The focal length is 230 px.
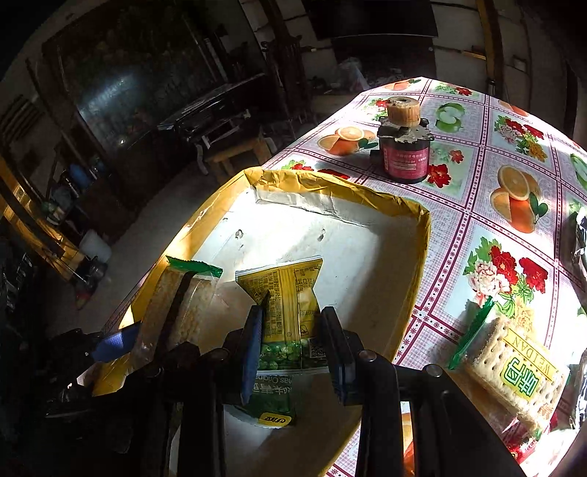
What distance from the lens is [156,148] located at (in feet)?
7.10

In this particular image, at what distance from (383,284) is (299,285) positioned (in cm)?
7.6

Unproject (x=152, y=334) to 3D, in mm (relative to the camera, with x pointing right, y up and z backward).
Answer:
(-90, -53, -122)

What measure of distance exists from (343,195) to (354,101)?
13.19 inches

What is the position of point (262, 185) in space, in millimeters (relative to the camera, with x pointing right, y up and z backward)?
(-29, 70, -226)

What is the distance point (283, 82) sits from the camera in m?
1.09

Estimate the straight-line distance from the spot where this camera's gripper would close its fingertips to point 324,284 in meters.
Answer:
0.05

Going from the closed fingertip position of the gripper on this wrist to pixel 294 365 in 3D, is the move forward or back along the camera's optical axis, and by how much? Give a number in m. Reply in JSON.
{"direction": "back", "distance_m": 0.026}

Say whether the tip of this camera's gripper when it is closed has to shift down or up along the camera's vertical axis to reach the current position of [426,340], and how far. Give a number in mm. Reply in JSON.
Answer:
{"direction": "down", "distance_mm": 24}

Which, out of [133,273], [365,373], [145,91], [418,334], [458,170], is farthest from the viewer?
[145,91]

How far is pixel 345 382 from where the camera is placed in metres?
0.07

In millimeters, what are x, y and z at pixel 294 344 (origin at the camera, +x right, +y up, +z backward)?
(2, -45, -105)

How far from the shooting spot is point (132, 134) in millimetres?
1908

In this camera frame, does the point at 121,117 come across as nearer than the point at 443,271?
No

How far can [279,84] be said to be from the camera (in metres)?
1.07

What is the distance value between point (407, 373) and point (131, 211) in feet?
9.67

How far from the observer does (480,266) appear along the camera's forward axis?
0.451ft

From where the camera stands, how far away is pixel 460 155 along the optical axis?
0.20 m

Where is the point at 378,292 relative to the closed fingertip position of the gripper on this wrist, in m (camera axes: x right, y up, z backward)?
(0.065, 0.007, -0.027)

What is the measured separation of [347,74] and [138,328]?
2.38 m

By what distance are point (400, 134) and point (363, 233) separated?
11.1 cm

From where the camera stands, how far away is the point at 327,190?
19.6cm

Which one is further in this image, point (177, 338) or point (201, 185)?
point (201, 185)

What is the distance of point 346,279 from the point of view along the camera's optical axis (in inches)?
6.78

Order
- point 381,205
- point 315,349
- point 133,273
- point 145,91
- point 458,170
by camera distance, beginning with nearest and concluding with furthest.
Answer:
1. point 315,349
2. point 381,205
3. point 458,170
4. point 133,273
5. point 145,91

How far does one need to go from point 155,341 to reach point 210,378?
0.08 m

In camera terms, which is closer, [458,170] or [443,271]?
[443,271]
